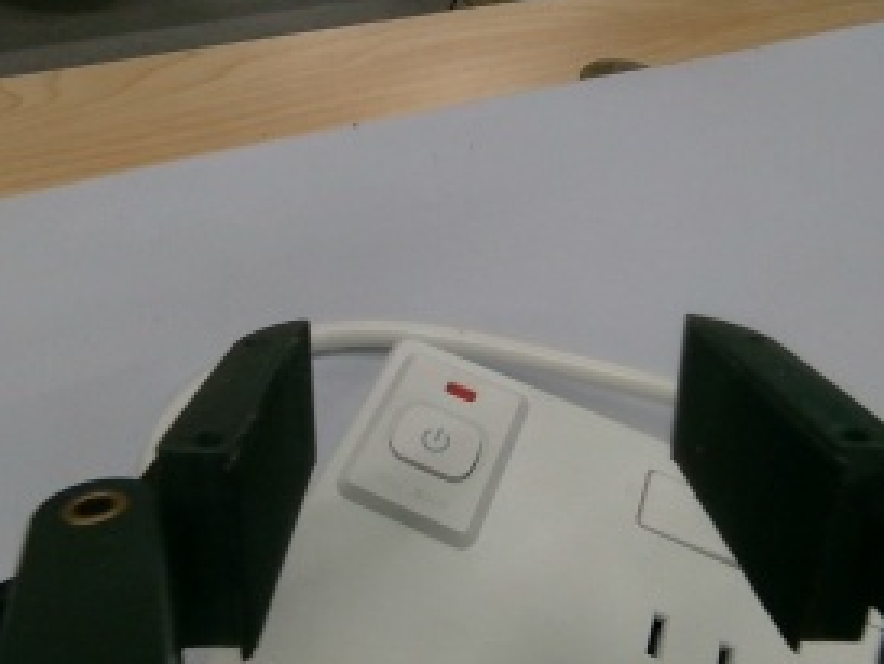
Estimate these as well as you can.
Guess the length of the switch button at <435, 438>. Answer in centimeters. I make the switch button at <435, 438> about 1.8cm.
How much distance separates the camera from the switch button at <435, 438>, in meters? Around 0.143m.
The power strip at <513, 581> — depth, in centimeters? 12.9cm, roughly.
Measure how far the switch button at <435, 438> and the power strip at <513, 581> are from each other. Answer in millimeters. I get 31mm.
